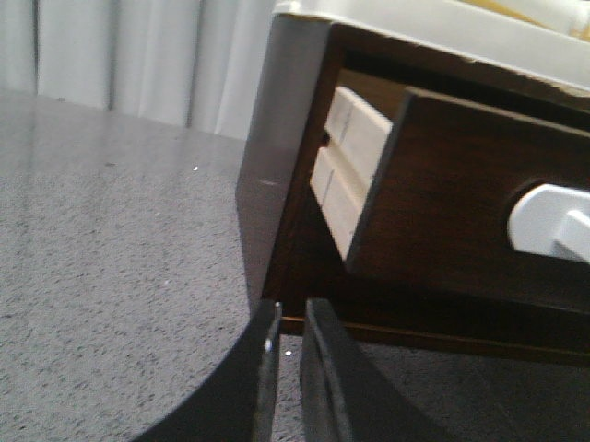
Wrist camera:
(1) Tell me by how much point <3, 218> is farther from the camera than point <424, 421>.
Solution: 31.3 cm.
(2) Tell me: point <413, 347> or point <501, 100>, which is nearer the camera?
Solution: Point <501, 100>.
(3) What is the direct line distance between point <96, 412> and point <501, 100>?
Solution: 29.1 cm.
(4) What depth does the camera see point <96, 412> at?
Solution: 23.4 cm.
(5) Measure point <413, 347> to point <424, 421>, straight line.
Solution: 30.0 cm.
(6) Estimate the real-world distance between point <178, 79> and point <3, 218>.
Solution: 44.0 cm.
(7) How far is point <178, 79> from me, looking through this camera?
Solution: 75.9 cm.
